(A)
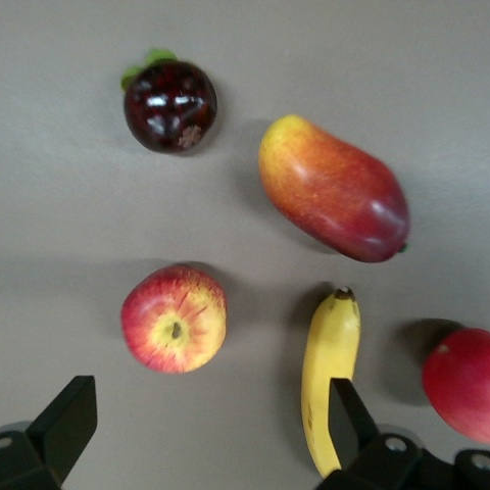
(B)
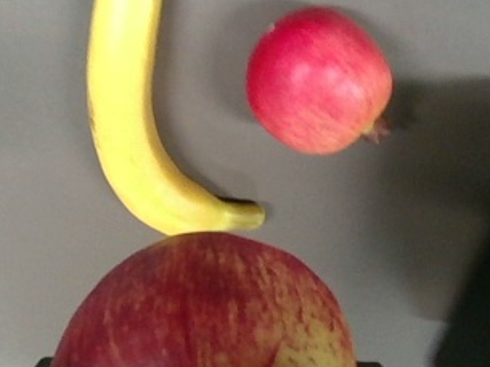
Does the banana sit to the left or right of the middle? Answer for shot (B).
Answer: Left.
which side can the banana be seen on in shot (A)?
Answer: Right.
